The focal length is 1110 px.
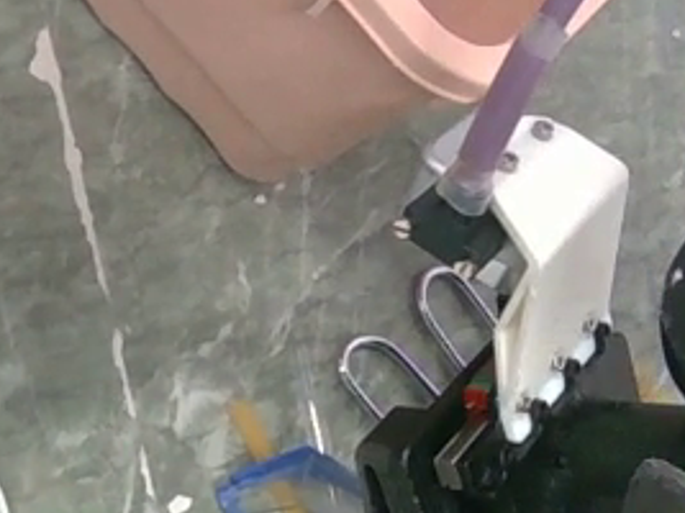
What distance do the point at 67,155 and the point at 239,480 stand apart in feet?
0.424

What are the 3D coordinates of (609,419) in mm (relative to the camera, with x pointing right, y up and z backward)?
(69, -42, -285)

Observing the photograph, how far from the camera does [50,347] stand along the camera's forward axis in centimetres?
36.7

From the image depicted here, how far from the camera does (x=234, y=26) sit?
0.350 meters

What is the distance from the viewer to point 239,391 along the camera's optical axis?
1.302 feet

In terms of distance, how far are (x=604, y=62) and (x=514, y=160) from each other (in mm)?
295

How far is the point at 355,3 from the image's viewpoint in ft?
0.966

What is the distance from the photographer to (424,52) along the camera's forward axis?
293 mm

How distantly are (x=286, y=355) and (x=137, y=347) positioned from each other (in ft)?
0.188

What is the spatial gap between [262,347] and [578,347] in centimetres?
14.7

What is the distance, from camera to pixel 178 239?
0.404 meters

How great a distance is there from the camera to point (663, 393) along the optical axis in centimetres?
49.5

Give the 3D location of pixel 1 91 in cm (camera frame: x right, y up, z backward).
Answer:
(-11.8, 5.7, -38.9)

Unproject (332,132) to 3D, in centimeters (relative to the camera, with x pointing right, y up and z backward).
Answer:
(-0.3, 3.9, -36.2)

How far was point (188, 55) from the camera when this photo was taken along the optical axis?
15.26 inches

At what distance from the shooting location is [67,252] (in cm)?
38.2

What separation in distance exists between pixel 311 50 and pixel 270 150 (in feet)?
0.228
